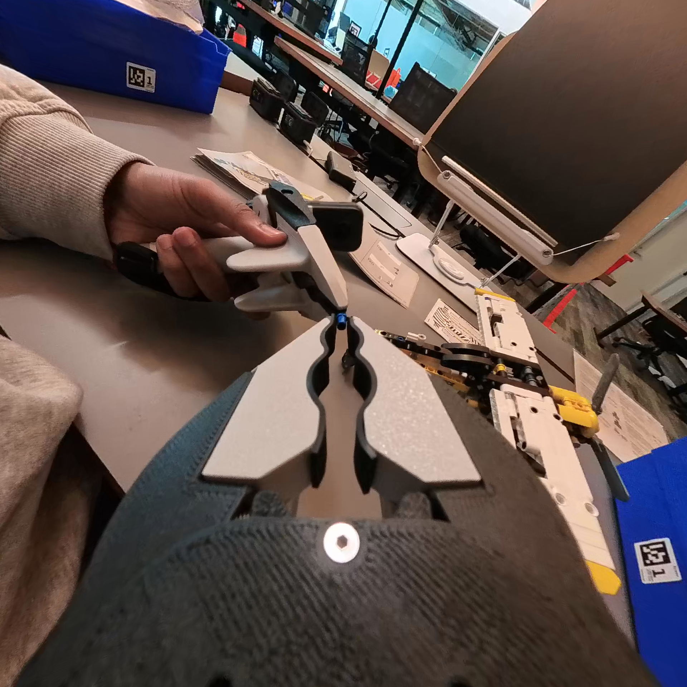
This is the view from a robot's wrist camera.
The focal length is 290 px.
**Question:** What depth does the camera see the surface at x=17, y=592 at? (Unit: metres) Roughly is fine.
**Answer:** 0.12

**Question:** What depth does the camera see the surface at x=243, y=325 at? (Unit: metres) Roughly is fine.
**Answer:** 0.26

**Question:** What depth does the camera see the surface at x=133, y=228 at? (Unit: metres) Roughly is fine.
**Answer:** 0.21

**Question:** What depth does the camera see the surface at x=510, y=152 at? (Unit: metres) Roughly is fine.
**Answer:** 0.42

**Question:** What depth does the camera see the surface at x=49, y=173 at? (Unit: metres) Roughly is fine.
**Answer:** 0.18

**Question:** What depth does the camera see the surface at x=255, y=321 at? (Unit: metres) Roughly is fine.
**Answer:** 0.27

